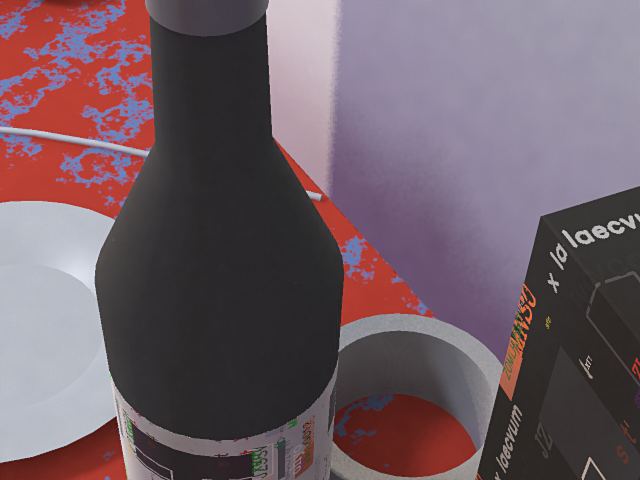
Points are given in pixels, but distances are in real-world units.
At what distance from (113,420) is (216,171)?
264 millimetres

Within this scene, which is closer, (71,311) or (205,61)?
(205,61)

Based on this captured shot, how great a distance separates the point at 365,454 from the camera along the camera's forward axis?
519mm

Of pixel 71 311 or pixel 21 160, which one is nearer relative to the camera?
pixel 71 311

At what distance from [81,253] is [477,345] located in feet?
0.705

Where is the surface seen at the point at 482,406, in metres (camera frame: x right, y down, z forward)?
(0.072, 0.074, 0.503)

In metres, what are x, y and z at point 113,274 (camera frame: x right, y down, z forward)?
(-0.060, 0.010, 0.326)

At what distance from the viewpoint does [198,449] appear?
35.0 centimetres

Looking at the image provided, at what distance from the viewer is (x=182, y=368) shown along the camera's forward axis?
32.1 centimetres

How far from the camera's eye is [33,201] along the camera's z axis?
0.604 metres

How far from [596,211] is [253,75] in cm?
12.3

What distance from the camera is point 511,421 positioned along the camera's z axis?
15.85 inches

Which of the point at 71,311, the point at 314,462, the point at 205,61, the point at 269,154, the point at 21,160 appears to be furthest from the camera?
the point at 21,160

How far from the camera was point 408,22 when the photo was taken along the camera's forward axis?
3.372 ft

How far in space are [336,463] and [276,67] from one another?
0.898m

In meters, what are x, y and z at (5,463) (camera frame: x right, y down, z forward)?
(-0.142, 0.101, 0.510)

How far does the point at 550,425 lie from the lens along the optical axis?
0.374 metres

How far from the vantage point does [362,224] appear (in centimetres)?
127.0

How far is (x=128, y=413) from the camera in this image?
35.8cm

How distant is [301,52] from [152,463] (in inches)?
35.95

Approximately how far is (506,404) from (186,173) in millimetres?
166

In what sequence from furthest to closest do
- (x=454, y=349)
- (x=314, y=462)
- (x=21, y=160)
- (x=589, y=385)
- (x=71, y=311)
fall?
(x=21, y=160) > (x=71, y=311) > (x=454, y=349) > (x=314, y=462) > (x=589, y=385)
